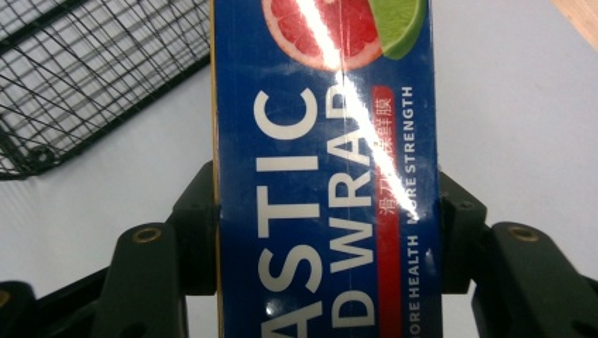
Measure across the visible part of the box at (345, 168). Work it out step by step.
Physical size ~ 5.7 cm
Edges: (215, 171), (436, 166)
Size in pixels = sqrt((436 - 215)**2 + (171 - 166)**2) = 221 px
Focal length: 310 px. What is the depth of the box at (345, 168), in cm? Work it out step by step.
Depth = focal length * physical size / size in pixels = 310 * 5.7 / 221 = 8.0 cm
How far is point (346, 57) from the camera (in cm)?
7.8
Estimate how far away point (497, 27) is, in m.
0.252
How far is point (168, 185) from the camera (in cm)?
21.4
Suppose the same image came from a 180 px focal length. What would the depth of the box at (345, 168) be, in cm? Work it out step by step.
Depth = focal length * physical size / size in pixels = 180 * 5.7 / 221 = 4.6 cm
